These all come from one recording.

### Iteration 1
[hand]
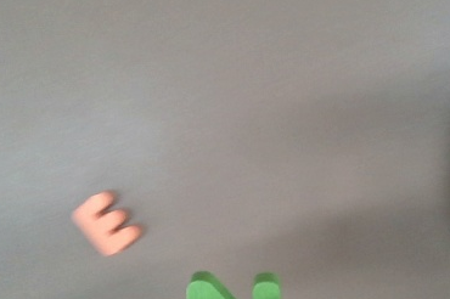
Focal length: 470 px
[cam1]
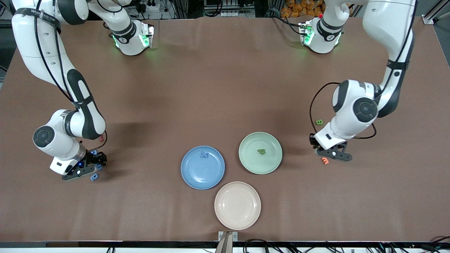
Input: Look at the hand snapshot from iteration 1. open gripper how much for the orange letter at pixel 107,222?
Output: about 3.5 centimeters

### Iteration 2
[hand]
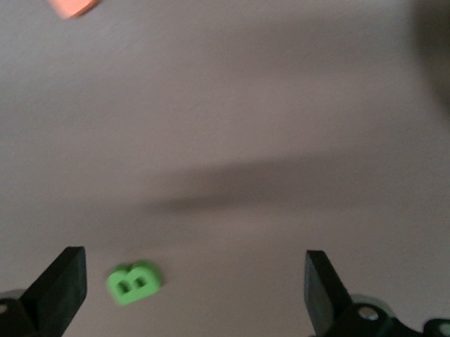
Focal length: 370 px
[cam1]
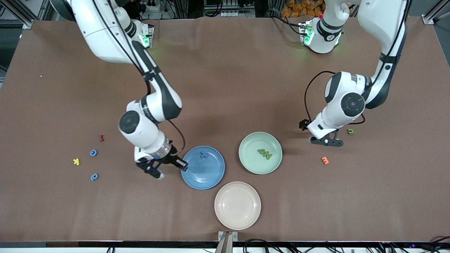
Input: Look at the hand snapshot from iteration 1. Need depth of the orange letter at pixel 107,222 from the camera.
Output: about 25.3 centimeters
